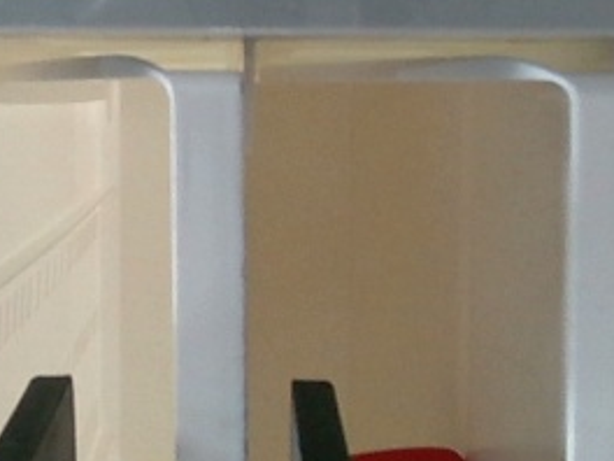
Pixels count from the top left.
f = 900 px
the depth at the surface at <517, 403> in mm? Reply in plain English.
In this image, the depth of the surface at <517, 403> is roughly 204mm.
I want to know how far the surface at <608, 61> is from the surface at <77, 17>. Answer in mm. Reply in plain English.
The vector from the surface at <608, 61> to the surface at <77, 17> has a length of 88mm.
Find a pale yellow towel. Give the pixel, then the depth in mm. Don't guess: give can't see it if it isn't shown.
can't see it
